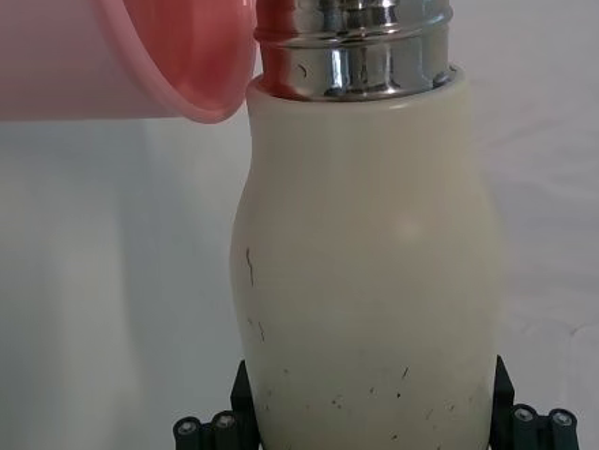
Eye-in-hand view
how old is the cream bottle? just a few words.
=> can't tell from the photo
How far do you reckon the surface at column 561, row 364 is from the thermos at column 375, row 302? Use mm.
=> 363 millimeters
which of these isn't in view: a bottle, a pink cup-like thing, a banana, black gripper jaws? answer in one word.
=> banana
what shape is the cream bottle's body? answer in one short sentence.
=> it's rounded, with sides that curve in toward a narrower top.
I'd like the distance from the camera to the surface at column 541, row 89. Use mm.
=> 401 millimeters
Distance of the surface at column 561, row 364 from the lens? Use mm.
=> 406 millimeters
